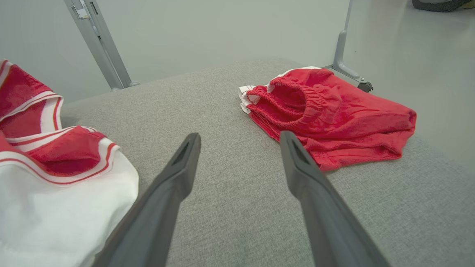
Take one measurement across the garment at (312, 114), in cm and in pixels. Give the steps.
Real span: about 18.3 cm
Edge pixels: (253, 86), (401, 156)
Span in pixels = sqrt((401 - 253)^2 + (156 - 86)^2) = 164 px
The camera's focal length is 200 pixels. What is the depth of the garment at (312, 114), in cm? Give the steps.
Distance = focal length * real span / span in pixels = 200 * 18.3 / 164 = 22.3 cm
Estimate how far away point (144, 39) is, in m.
0.610
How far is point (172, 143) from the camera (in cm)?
24.7
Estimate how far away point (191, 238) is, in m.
0.164
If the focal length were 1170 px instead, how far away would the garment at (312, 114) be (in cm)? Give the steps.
Distance = focal length * real span / span in pixels = 1170 * 18.3 / 164 = 130.6 cm
